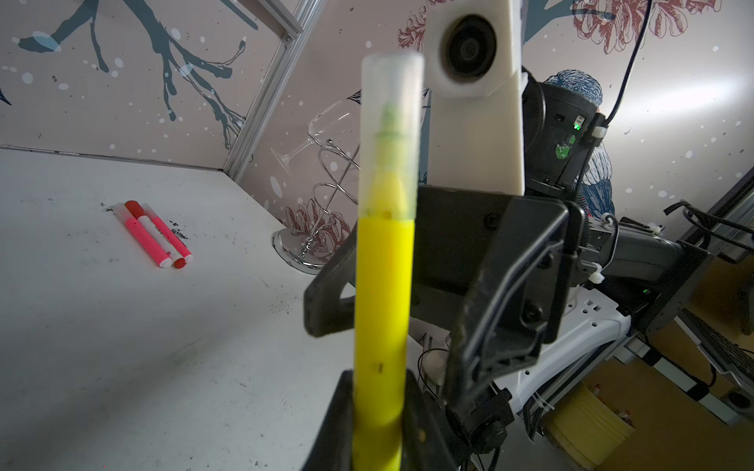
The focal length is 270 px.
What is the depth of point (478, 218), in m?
0.126
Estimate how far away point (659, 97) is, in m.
0.521
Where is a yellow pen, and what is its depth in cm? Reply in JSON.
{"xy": [383, 437], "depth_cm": 6.8}
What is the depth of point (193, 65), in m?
0.574
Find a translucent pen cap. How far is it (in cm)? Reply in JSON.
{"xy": [381, 118], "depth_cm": 6.5}
